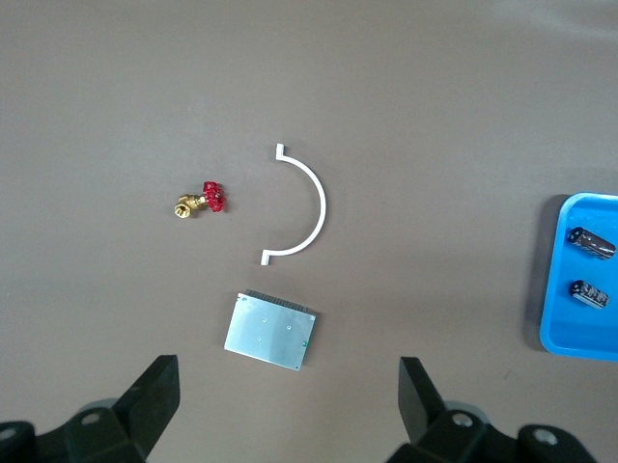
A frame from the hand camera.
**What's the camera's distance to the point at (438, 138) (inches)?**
23.8 in

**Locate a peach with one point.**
peach not visible

